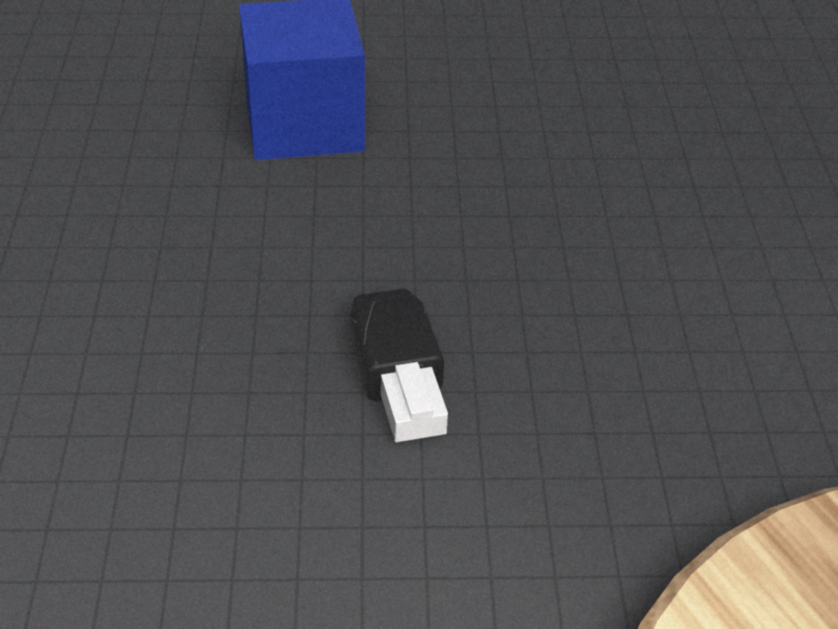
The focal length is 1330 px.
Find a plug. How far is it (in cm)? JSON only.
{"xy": [399, 361], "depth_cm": 29.8}
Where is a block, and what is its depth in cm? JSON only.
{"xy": [304, 78], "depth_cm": 35.6}
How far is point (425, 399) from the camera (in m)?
0.289
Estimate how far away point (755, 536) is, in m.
0.261
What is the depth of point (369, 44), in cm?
41.7
